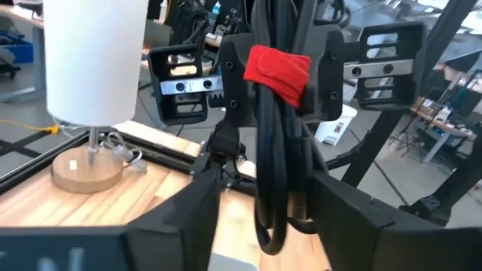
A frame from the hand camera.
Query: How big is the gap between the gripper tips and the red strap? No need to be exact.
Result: Straight-line range from the fingertips to the red strap: 48 mm.
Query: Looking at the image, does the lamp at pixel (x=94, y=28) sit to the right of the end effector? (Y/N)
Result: N
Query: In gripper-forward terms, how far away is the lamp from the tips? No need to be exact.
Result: The lamp lies ahead of the gripper tips, along the gripper axis, by 325 mm.
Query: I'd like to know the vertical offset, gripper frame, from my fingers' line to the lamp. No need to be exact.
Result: On the wrist cam picture, the lamp is away from where the fingers aim, vertically, by 87 mm up.
